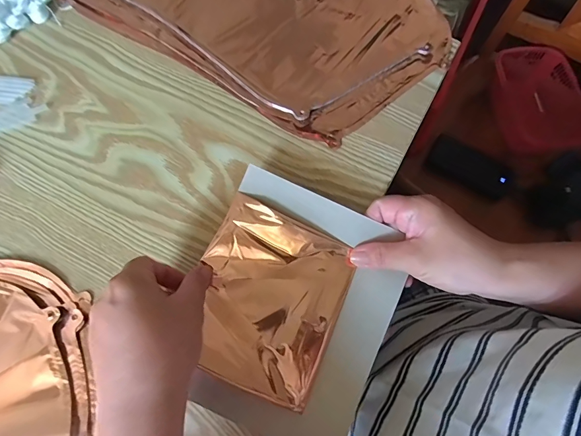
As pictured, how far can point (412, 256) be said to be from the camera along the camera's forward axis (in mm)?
290

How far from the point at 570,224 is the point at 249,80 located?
26.72 inches

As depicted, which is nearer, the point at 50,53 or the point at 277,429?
the point at 277,429

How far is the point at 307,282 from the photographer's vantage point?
319 mm

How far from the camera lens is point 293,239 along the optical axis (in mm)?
322

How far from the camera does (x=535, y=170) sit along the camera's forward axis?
0.721 metres

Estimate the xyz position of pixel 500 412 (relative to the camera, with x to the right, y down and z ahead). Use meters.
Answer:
(0.132, 0.122, 0.233)

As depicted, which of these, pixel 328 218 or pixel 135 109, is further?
pixel 135 109

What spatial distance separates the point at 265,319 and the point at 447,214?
0.169 m

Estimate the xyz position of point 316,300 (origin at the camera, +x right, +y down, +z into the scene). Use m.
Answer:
(0.022, 0.070, 0.317)

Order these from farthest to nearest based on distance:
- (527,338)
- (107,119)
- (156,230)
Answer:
(107,119)
(156,230)
(527,338)

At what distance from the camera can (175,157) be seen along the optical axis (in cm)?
35.8

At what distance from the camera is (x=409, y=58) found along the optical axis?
391 mm

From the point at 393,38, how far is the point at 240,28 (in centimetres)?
17.1

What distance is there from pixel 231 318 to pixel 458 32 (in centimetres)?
68.2

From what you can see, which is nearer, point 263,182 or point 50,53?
point 263,182

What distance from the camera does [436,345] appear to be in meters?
0.335

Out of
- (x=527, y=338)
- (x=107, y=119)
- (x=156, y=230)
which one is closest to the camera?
(x=527, y=338)

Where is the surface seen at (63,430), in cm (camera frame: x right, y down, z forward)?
(-16.9, 15.9, 27.7)

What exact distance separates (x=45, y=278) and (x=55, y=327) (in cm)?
4.6

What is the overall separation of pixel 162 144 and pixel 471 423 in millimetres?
343

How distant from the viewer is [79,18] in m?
0.407

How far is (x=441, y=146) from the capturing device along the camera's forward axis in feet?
2.290
